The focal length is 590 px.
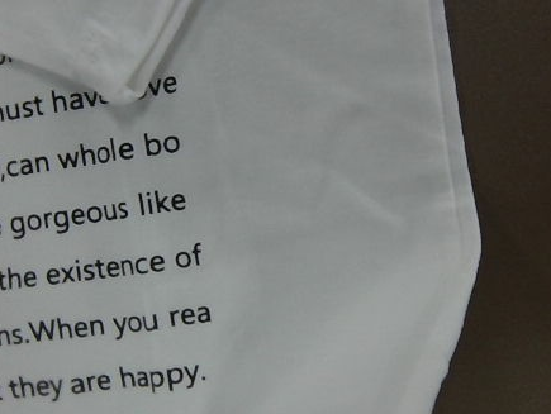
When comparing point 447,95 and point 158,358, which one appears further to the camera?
point 158,358

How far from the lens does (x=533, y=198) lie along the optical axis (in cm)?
20.7

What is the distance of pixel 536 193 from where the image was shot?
207 millimetres

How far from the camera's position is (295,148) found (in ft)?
0.73

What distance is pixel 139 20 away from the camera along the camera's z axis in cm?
23.0

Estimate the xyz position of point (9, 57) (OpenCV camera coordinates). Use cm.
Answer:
(-10.7, -6.1, 24.5)

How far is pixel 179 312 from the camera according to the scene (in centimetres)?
23.6

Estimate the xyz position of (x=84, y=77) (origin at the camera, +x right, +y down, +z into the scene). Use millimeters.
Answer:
(-74, -50, 234)

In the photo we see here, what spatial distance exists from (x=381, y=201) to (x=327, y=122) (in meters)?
0.04

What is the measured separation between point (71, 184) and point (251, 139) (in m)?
0.08

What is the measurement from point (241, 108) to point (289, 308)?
79mm

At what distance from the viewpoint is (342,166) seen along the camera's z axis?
220 mm

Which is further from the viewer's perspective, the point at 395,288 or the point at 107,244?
the point at 107,244

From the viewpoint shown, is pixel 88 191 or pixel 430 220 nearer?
pixel 430 220

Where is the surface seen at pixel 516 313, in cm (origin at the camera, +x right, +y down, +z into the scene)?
(8.9, 3.9, 21.1)

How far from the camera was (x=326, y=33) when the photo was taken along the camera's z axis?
21.8 centimetres

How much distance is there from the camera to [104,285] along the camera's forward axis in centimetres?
24.2

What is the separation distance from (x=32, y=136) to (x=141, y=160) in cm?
4.7

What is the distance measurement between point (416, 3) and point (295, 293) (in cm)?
11.7

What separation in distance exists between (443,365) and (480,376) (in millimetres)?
22

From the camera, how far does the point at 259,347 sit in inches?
9.08
